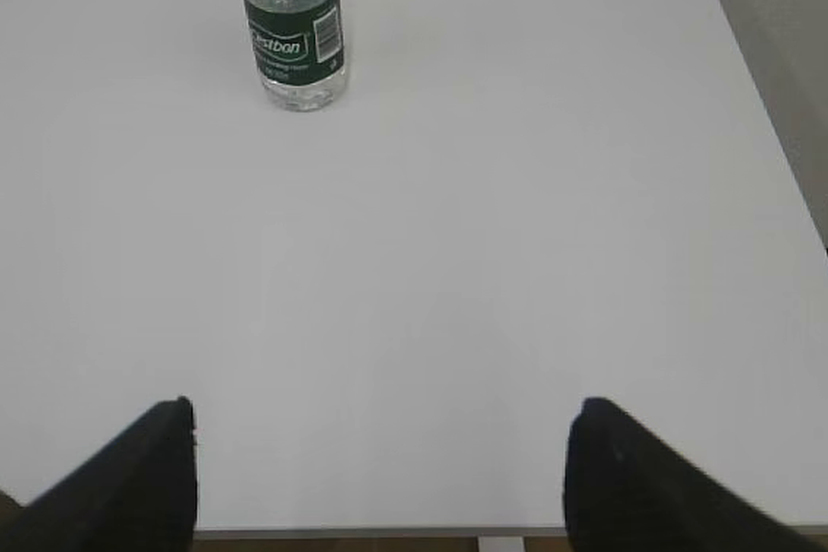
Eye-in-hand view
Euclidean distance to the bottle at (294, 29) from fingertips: 34.0 centimeters
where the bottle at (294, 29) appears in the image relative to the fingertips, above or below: above
